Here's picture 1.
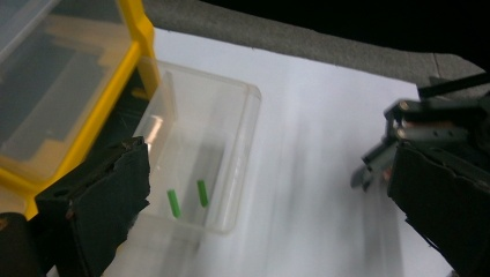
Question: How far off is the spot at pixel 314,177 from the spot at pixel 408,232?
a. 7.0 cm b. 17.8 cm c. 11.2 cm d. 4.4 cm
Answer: c

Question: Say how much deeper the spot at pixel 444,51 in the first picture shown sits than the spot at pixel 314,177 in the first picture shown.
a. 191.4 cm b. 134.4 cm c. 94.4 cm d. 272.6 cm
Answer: c

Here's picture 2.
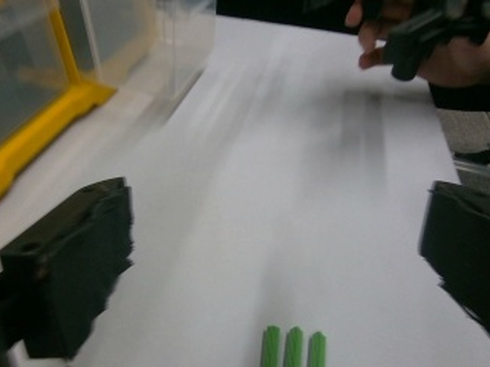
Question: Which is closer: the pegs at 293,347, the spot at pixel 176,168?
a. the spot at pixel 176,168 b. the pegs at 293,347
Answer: b

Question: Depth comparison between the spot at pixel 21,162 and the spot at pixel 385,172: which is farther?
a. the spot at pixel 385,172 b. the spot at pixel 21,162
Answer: a

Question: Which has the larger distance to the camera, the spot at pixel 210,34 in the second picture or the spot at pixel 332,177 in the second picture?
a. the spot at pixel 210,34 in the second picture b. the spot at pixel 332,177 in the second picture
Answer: a

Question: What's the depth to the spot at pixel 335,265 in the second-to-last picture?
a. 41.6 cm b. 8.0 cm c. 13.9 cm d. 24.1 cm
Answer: d

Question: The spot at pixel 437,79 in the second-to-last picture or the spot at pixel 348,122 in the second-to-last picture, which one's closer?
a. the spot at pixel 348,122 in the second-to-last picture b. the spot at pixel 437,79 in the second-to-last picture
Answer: a

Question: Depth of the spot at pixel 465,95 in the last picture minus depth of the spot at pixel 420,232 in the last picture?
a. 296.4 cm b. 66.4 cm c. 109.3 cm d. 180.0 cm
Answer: c

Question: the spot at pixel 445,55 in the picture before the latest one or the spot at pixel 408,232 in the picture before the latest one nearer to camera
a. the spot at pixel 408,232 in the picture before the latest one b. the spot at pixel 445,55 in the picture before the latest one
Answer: a

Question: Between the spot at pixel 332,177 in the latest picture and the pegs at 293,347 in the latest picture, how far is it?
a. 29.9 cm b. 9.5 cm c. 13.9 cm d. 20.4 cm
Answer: c

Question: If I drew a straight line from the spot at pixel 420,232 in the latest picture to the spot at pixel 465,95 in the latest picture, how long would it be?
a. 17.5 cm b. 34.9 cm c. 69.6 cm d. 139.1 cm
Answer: d

